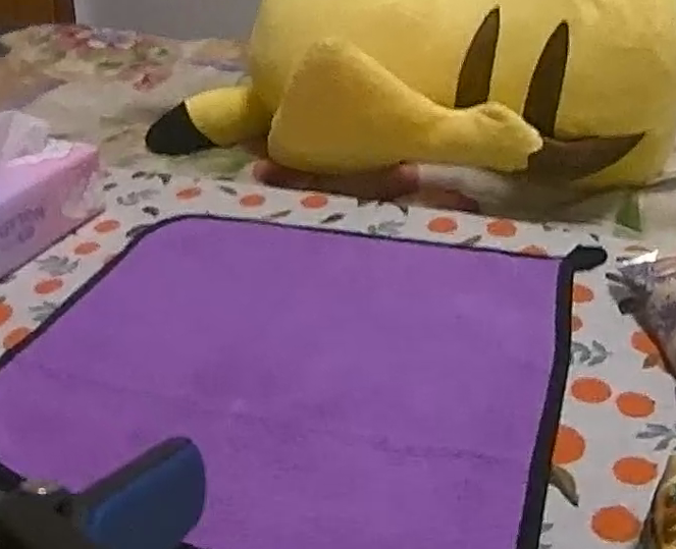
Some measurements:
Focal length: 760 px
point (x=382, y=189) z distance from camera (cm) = 63.4
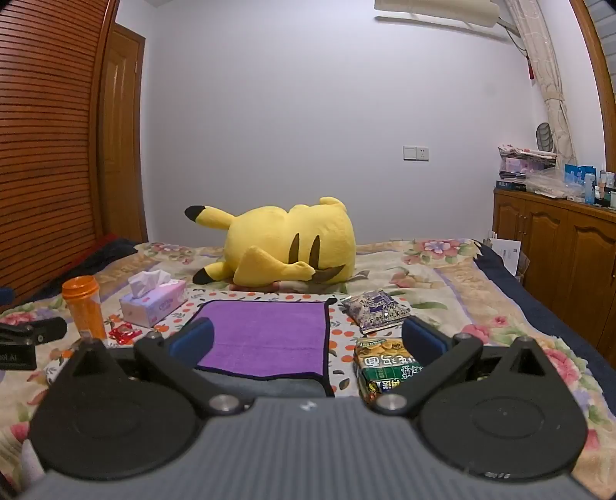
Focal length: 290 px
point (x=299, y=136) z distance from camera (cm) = 177.3
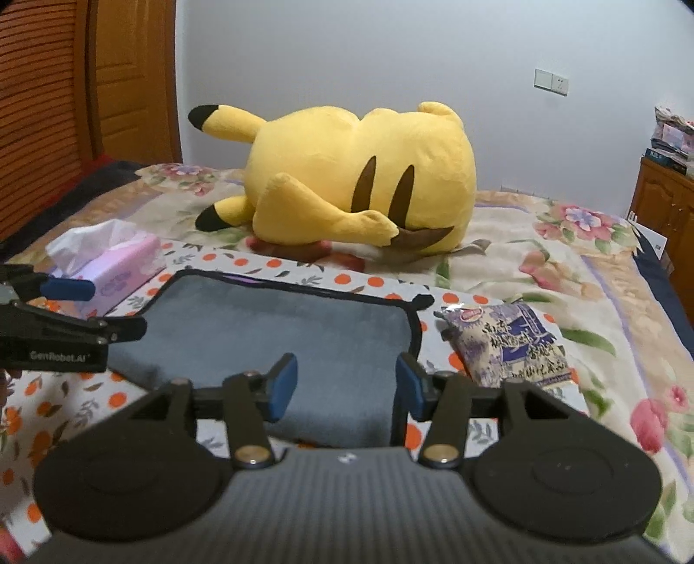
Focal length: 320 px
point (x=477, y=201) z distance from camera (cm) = 70.9
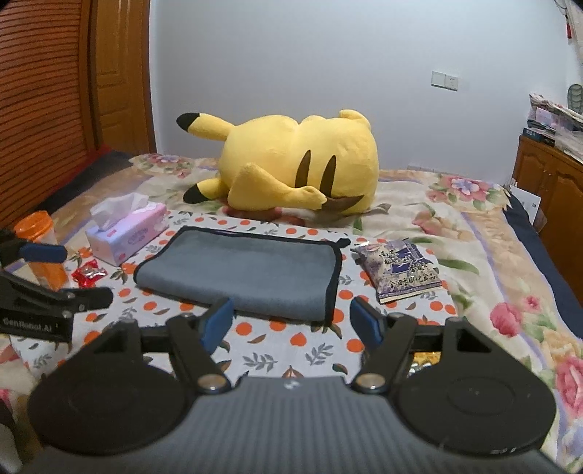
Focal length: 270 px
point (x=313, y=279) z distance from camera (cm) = 38.9
